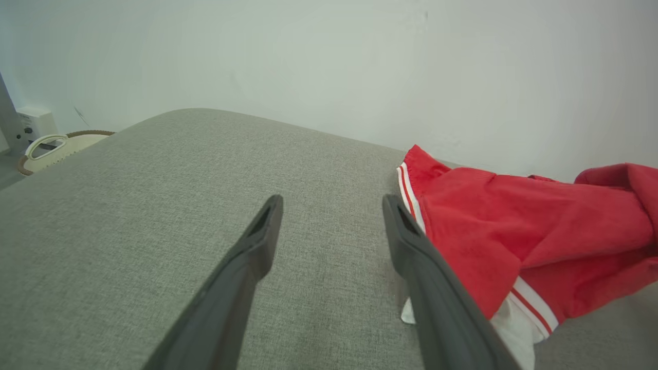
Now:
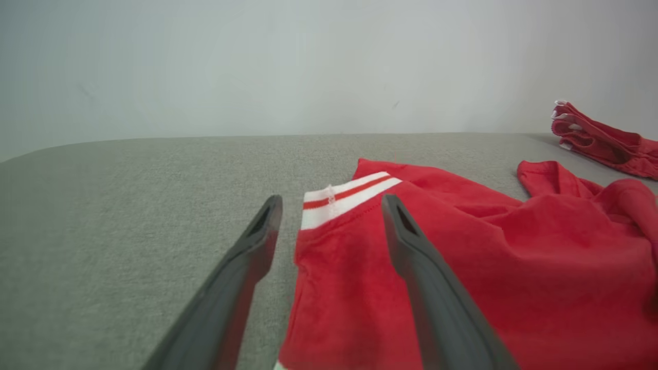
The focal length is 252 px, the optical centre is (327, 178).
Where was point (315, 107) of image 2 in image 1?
[388, 128]
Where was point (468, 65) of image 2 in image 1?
[532, 122]
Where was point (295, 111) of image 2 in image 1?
[372, 127]
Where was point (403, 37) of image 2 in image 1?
[476, 87]
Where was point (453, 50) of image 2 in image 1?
[521, 107]
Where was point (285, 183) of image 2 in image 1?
[359, 167]
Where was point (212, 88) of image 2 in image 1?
[315, 96]
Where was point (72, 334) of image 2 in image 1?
[242, 196]
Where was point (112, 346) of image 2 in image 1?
[263, 206]
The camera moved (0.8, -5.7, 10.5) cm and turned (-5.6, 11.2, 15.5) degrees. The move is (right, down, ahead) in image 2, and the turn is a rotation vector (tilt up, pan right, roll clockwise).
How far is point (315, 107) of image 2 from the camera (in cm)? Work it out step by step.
Same point in image 1: (388, 128)
Lens distortion: small
Without the rotation = (388, 128) rotated by (5.6, -11.2, -15.5) degrees = (320, 95)
Shift in y = 95 - 107 = -12 px
Pixels from centre = 95 - 178 = -83 px
Depth = (focal length * move down - pixels from centre * move ahead) / shift = (252 * (-5.7) - (-83) * 10.5) / (-12) = (-1436.4 - (-871.5)) / (-12) = -564.9 / (-12) = 47.1 cm
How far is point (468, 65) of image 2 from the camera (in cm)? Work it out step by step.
Same point in image 1: (532, 122)
Lens distortion: too large to triangulate
Estimated depth: about 50.8 cm
